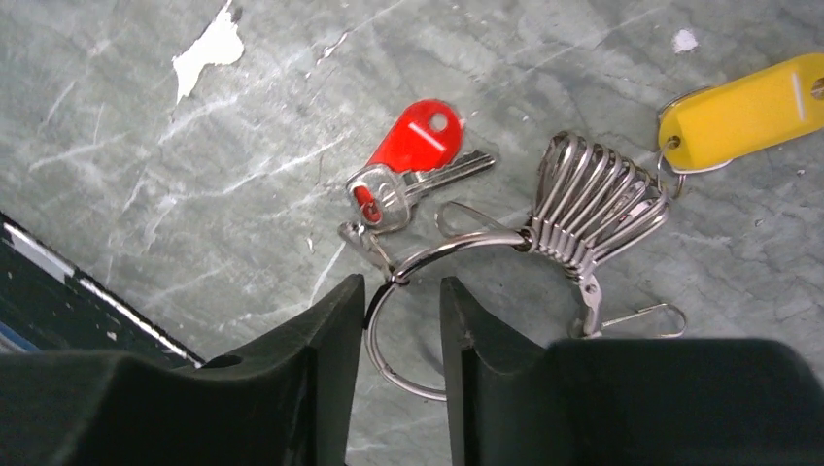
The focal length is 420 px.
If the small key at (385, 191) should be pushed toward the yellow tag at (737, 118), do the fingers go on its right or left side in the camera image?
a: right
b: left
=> b
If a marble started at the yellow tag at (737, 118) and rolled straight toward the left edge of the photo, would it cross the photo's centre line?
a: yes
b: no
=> a
